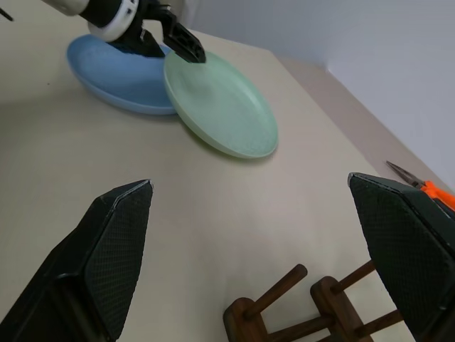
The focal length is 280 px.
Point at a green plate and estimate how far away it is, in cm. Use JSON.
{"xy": [218, 103], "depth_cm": 41.3}
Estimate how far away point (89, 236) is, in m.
0.063
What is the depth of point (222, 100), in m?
0.424
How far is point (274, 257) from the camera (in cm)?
27.1
